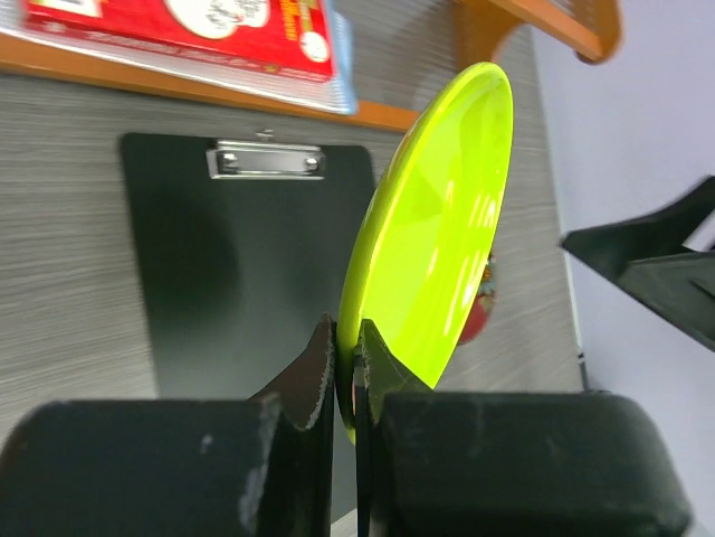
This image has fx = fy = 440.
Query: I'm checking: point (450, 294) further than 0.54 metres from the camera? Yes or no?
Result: No.
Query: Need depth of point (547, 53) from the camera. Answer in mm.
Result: 738 millimetres.
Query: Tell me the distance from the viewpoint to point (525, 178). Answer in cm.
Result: 61.7 centimetres.
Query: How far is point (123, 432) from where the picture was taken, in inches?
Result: 1.3 inches.
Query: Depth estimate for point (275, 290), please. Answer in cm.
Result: 33.4 centimetres.
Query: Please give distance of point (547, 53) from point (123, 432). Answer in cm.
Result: 87.1 centimetres.
